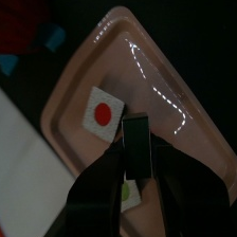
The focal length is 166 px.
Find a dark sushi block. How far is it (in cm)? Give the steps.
Pixel: (136, 158)
Edge pixels: (124, 147), (151, 145)
Size in the image = √((151 - 124)² + (147 - 145)²) = 27 px
Physical size ≈ 1.8 cm
Depth = focal length · physical size / size in the image = 166 · 1.8 / 27 = 11.1 cm
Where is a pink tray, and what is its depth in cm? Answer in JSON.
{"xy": [194, 118], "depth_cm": 19.1}
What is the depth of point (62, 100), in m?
0.19
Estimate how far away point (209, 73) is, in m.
0.19
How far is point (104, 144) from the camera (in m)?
0.20
